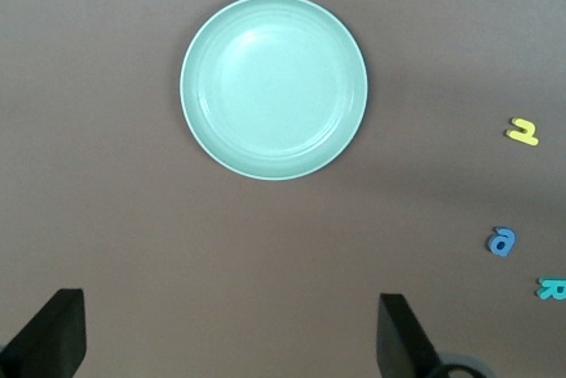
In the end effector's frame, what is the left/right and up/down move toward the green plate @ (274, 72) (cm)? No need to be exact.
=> right: 2 / up: 9
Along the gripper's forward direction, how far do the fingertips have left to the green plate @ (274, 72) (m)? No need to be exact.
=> 0.39
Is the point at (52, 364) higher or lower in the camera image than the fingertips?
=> lower
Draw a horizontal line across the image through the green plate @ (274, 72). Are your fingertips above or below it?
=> below
